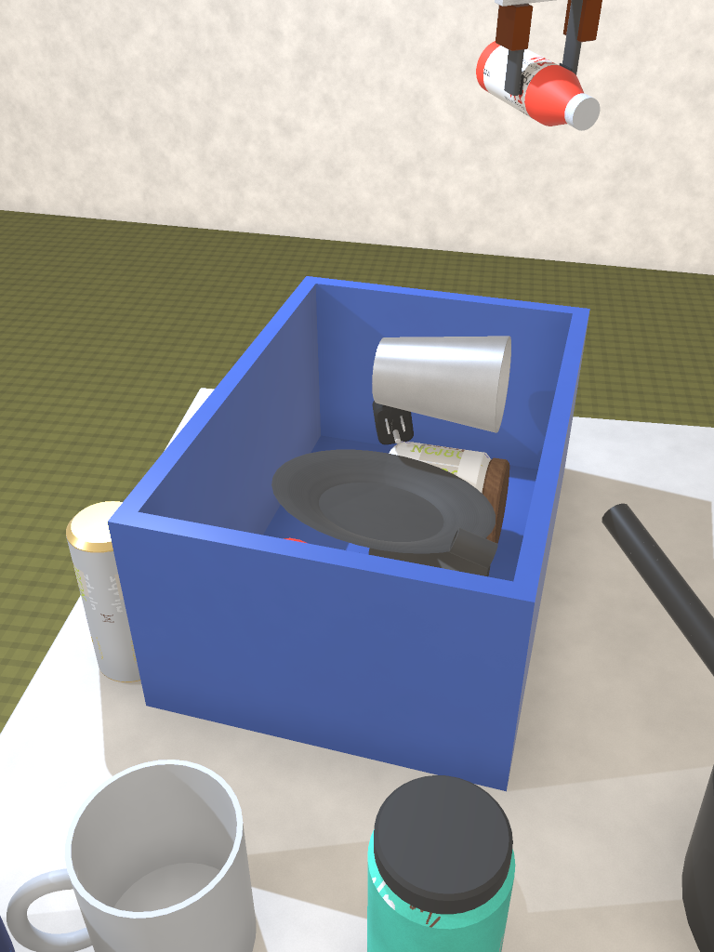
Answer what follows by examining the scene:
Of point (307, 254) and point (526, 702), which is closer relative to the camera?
point (526, 702)

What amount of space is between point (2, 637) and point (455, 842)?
4.418ft

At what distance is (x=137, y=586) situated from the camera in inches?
23.08

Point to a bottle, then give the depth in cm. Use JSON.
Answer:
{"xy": [540, 89], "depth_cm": 86.4}

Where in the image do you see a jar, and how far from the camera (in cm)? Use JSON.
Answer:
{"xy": [439, 869], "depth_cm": 40.3}

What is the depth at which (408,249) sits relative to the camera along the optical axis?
2.981m

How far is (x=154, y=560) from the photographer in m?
0.567

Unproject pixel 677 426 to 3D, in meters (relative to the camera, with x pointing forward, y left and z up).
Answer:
(0.955, -0.334, 0.052)

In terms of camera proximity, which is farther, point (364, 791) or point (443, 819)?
point (364, 791)

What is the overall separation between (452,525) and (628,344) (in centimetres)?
193.2

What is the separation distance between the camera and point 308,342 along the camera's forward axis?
0.848 metres

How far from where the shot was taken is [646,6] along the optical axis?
2443mm

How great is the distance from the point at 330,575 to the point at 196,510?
163mm

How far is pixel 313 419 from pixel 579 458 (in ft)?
0.874

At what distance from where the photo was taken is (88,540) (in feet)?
1.971

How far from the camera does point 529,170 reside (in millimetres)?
2763

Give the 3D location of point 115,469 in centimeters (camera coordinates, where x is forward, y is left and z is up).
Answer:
(198.6, 52.3, 1.3)

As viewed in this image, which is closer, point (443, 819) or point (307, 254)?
point (443, 819)

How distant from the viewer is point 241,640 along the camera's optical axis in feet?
1.928
